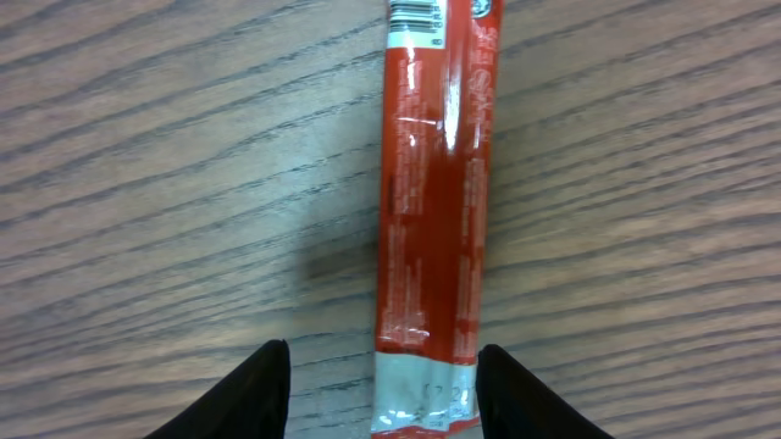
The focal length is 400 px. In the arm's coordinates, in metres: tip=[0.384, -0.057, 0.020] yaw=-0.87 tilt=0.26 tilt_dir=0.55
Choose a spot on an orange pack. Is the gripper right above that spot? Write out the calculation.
Orange pack: at (443, 31)
Where the gripper would land: (384, 331)
Gap right in the image ~ 0.015 m
Gap up in the image ~ 0.080 m
Image right, in the arm's axes = (cos(yaw), sin(yaw)) = (cos(-0.87), sin(-0.87)) = (0.645, -0.764)
Image up, in the arm's axes = (-sin(yaw), cos(yaw)) = (0.764, 0.645)
Move = gap right * image right + gap up * image up = 0.015 * (0.645, -0.764) + 0.080 * (0.764, 0.645) = (0.071, 0.040) m
New position = tip + move = (0.384, -0.057) + (0.071, 0.040) = (0.455, -0.017) m
Length of the move = sqrt(0.071**2 + 0.040**2) = 0.081 m
Lined up (within 0.02 m)? 0.081 >= 0.02, so no
